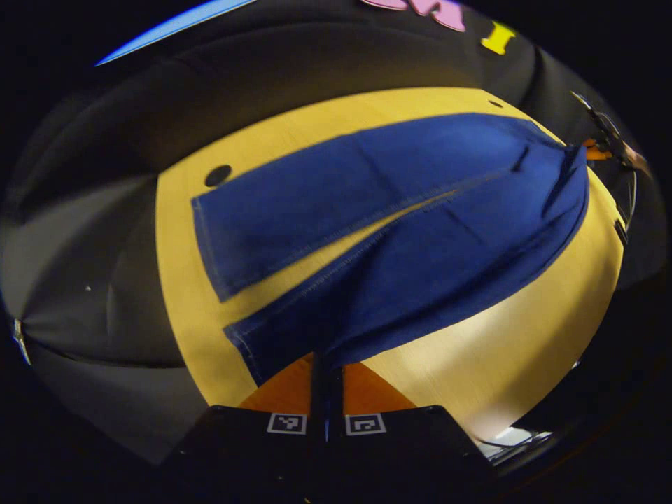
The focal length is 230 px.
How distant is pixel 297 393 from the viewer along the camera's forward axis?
0.281ft

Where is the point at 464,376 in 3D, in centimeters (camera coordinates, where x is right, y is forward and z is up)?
(13.9, 17.8, -15.2)

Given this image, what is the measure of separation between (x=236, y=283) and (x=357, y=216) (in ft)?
0.567

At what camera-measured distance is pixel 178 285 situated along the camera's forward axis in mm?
257

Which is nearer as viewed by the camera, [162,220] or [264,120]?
[162,220]

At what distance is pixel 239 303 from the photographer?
0.239m

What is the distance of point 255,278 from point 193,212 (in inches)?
7.14

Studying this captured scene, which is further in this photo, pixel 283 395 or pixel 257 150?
pixel 257 150

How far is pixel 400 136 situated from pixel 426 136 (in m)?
0.053

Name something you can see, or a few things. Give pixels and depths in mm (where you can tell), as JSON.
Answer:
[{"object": "table", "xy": [533, 343]}, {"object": "jeans", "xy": [414, 231], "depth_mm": 256}]

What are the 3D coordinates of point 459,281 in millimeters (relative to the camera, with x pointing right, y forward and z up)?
(136, 221, -36)

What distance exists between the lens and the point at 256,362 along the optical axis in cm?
20.5

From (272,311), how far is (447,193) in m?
0.282

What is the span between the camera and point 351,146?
0.332m

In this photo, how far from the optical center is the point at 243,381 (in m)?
0.198

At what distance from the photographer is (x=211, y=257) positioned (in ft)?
0.880

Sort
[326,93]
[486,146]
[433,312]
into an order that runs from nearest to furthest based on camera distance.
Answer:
[433,312]
[486,146]
[326,93]

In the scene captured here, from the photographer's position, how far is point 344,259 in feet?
0.816
